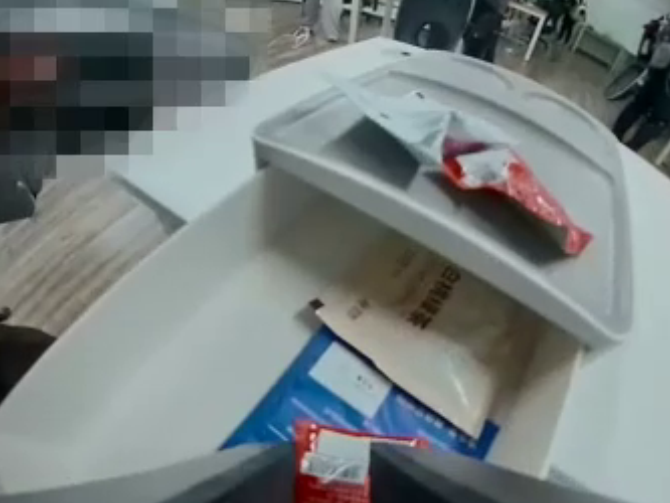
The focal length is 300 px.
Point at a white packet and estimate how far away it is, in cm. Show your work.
Pixel: (445, 337)
Opposite edges: (352, 271), (507, 379)
Size in pixels = sqrt((507 - 352)**2 + (379 - 271)**2) = 189 px
Actual size ~ 10.2 cm
Depth = focal length * actual size / size in pixels = 300 * 10.2 / 189 = 16.2 cm
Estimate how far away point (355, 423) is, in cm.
12.7
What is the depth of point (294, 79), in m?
0.368
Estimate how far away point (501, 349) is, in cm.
14.7
